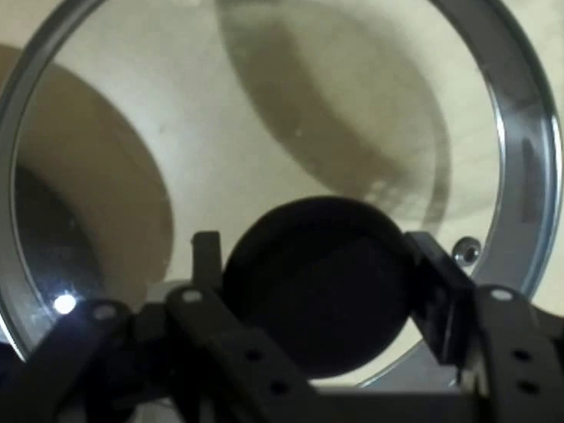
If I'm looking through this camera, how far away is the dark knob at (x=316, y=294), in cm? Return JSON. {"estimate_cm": 14.8}
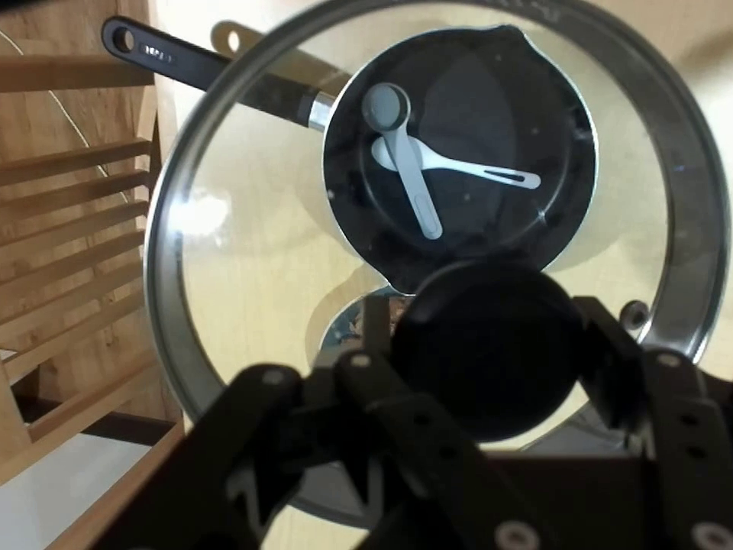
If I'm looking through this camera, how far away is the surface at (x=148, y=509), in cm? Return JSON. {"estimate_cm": 8.3}
